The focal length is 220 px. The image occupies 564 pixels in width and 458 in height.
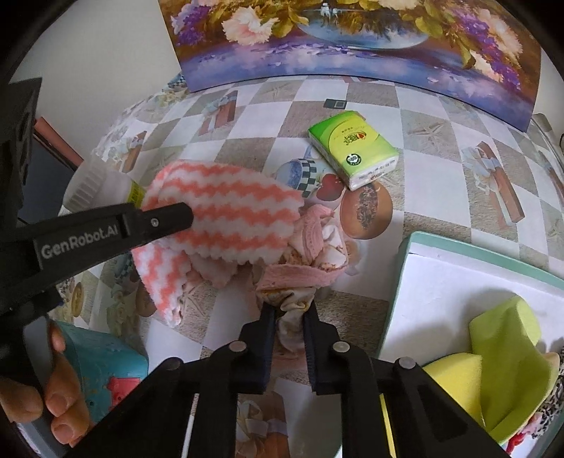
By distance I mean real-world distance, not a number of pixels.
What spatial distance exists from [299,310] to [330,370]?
0.040 meters

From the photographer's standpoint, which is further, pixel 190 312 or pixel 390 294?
pixel 190 312

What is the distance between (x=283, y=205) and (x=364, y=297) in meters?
0.078

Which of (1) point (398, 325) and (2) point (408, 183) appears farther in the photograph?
(2) point (408, 183)

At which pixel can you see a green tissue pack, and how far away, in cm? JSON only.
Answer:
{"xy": [353, 148], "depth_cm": 14.3}

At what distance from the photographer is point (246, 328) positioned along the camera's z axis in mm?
94

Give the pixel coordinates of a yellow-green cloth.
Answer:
(508,345)

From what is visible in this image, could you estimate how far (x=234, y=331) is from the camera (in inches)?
5.64

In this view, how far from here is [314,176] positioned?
0.558ft

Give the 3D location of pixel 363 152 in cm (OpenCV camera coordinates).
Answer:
(5.6, -6.9, 13.9)

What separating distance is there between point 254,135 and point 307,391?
0.769 ft

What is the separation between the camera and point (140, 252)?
14.3 centimetres

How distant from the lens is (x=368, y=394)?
0.170ft

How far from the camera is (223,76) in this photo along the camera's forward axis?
266 millimetres

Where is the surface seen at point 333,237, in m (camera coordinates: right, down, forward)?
(0.028, -0.006, 0.122)

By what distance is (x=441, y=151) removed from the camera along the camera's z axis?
0.149 meters

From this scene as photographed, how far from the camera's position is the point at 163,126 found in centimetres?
27.6

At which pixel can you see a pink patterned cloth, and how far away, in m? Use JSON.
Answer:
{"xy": [303, 261], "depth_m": 0.118}

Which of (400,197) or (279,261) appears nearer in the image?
(279,261)

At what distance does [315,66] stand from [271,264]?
0.935ft
